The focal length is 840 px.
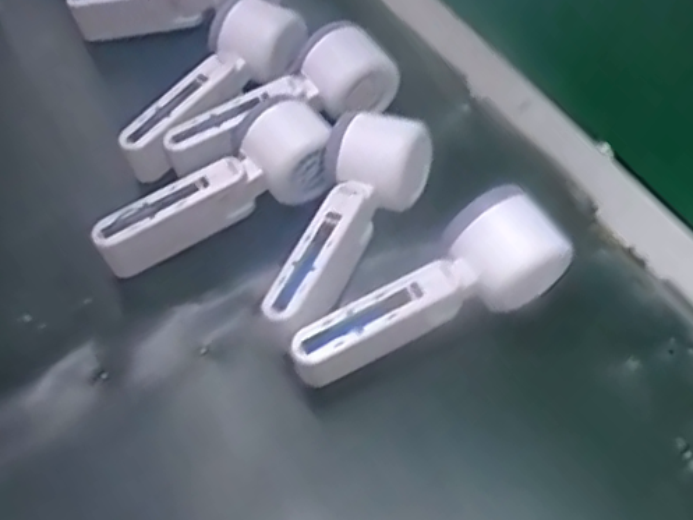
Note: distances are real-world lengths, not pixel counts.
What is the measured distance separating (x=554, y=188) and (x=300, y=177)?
16.3 cm

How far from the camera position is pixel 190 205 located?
0.50m

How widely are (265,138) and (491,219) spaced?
170mm

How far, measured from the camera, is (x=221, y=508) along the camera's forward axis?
0.44 meters

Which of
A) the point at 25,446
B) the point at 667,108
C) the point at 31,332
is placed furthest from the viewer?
the point at 667,108

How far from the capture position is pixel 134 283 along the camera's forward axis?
519 mm

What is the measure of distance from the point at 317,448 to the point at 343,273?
0.10m

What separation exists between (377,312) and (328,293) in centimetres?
3.9

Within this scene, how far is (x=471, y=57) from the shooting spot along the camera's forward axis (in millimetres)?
622

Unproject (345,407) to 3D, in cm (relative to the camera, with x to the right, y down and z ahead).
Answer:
(-0.1, 8.2, 46.9)

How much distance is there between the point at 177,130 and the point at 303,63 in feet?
0.33

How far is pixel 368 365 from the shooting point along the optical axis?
0.48 meters

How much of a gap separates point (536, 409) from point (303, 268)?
0.15 meters

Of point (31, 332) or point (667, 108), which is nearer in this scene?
point (31, 332)

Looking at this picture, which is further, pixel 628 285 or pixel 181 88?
pixel 181 88

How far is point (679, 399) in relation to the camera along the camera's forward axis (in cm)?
46.0

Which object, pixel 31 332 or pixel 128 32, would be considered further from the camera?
pixel 128 32

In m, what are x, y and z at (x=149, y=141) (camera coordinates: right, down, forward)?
(-0.128, -0.077, 0.540)

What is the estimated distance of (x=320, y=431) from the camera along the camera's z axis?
464 millimetres

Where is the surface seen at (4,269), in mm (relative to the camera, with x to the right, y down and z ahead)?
(-235, 7, 570)

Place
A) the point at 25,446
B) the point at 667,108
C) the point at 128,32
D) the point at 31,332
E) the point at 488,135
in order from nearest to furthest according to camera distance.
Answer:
1. the point at 25,446
2. the point at 31,332
3. the point at 488,135
4. the point at 128,32
5. the point at 667,108

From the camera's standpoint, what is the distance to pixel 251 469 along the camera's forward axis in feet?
1.47

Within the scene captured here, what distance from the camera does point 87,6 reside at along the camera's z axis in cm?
58.8
